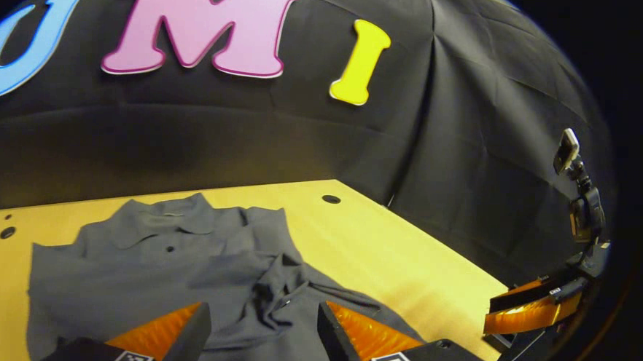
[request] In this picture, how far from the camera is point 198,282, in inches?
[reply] 9.6
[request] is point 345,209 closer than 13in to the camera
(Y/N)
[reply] N.
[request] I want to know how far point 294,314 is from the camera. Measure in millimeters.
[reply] 232
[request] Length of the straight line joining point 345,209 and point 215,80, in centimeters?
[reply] 46.2
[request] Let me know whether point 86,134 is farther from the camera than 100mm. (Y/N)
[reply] Y.
